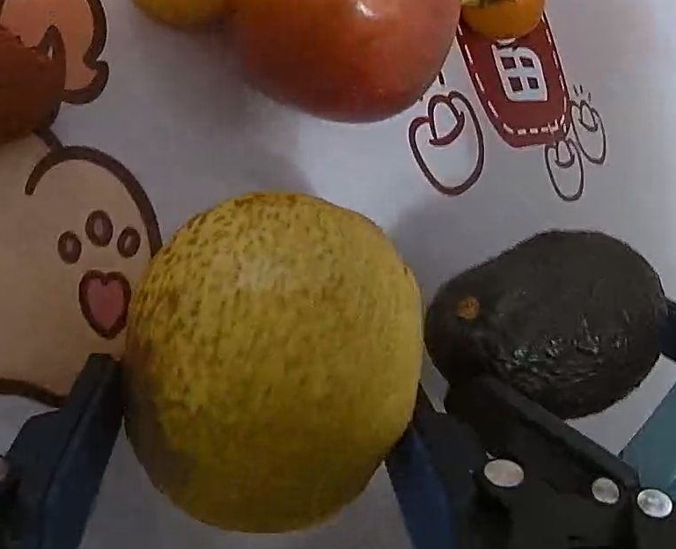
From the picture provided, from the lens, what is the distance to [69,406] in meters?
0.089

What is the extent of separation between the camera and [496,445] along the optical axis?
4.79 inches

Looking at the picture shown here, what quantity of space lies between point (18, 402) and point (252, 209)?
0.076 meters

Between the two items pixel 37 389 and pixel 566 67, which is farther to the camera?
pixel 566 67

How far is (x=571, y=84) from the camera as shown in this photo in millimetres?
276

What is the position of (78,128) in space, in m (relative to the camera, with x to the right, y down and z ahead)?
(-0.065, -0.037, 0.123)

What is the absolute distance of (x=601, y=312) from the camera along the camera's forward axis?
0.133 meters

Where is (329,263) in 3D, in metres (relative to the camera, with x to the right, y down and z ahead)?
(-0.001, -0.002, 0.093)

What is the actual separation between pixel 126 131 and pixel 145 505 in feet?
0.331

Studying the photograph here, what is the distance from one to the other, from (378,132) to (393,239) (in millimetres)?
37

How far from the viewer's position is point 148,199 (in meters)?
0.134

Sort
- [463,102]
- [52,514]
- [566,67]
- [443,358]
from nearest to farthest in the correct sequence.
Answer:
1. [52,514]
2. [443,358]
3. [463,102]
4. [566,67]

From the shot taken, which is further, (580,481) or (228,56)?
(228,56)

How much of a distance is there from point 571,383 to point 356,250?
0.075 metres

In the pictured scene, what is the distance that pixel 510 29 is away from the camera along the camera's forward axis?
0.669 feet

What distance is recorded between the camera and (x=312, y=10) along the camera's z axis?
0.362 ft

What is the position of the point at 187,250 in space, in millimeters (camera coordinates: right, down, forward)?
(-26, -4, 92)

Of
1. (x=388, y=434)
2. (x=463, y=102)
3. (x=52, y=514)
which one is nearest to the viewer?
(x=52, y=514)

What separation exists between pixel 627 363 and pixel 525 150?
12.9 centimetres

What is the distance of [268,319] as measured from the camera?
0.281ft

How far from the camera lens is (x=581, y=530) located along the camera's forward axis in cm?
7.4

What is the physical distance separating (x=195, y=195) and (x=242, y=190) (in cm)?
1.4
